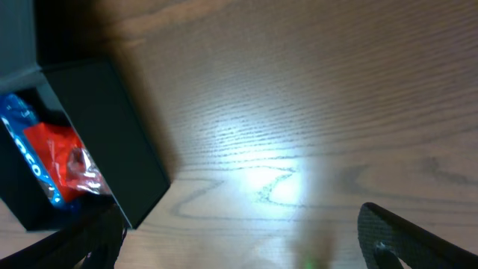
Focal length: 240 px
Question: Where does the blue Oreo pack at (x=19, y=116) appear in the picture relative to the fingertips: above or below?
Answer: Above

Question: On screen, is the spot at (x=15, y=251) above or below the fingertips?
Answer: Below

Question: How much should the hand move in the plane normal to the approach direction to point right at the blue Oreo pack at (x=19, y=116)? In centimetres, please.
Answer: Left by 28.1 centimetres / down by 3.8 centimetres

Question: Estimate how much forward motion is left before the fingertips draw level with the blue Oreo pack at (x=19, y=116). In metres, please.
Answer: Roughly 0.215 metres

